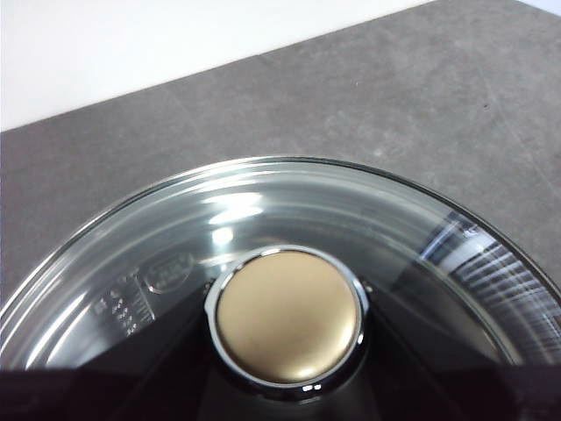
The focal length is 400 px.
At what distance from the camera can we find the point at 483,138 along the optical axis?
0.478 metres

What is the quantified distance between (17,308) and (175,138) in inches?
13.59

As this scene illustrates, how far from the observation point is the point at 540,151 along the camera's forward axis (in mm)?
462

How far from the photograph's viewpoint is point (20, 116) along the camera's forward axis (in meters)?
0.482

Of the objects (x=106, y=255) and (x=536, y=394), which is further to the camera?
(x=106, y=255)

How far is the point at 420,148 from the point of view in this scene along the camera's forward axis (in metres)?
0.463

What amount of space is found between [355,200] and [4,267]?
330 mm

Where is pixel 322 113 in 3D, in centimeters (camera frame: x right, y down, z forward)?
(4.5, -12.5, 50.9)

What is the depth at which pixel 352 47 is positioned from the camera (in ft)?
2.065

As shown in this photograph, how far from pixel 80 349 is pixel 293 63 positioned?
1.726 feet

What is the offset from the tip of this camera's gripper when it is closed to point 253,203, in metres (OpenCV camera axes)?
(-0.016, -0.030, 0.055)

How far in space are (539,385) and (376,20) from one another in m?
0.744

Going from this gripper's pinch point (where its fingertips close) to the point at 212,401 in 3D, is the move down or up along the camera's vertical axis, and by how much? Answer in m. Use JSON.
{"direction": "down", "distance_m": 0.020}

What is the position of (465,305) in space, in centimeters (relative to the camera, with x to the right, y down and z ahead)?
(7.2, 3.8, 16.2)

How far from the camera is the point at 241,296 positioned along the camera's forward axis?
0.102m

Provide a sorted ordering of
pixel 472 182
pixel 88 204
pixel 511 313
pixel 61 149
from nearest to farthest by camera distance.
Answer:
pixel 511 313
pixel 88 204
pixel 472 182
pixel 61 149

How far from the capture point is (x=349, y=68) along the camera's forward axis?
58.4cm

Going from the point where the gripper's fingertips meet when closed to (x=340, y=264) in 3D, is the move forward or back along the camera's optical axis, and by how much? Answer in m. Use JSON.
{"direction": "back", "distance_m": 0.025}

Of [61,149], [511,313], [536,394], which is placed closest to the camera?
[536,394]

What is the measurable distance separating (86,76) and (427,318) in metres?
0.500

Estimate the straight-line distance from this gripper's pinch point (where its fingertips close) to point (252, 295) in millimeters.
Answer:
32

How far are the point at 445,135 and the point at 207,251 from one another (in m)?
0.392

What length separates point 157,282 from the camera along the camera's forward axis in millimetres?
172

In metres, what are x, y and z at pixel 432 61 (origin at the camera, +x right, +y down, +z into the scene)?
(0.218, -0.223, 0.599)

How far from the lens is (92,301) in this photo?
163 millimetres

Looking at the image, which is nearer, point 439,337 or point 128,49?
point 439,337
